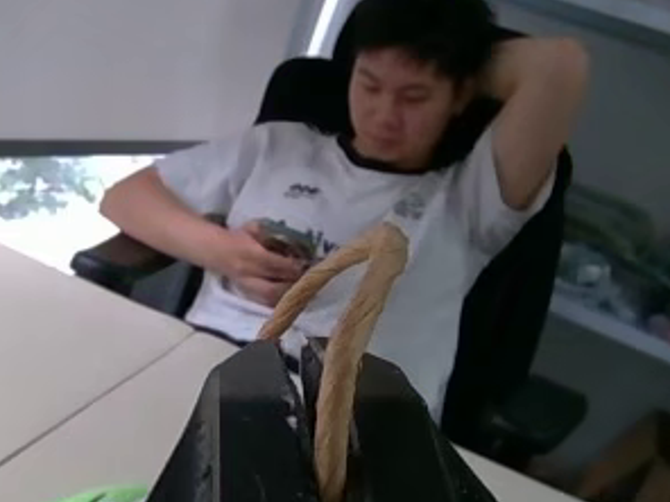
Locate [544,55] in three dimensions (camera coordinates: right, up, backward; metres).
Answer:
(0.246, 0.233, -1.134)

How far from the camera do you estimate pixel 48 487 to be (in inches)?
17.13

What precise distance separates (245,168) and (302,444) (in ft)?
3.90

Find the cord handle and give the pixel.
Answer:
[349,338]

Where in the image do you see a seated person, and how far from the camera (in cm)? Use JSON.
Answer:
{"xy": [349, 202], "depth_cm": 120.6}

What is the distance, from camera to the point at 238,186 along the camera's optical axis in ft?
4.06

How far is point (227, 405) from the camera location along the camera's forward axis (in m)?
0.07

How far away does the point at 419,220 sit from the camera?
121.2 centimetres

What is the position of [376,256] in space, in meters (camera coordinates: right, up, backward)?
(0.003, -0.001, -0.079)

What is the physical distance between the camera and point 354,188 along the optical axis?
1.22m

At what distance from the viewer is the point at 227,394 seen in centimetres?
7.6

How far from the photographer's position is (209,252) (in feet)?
3.74

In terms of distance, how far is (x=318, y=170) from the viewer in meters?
1.23
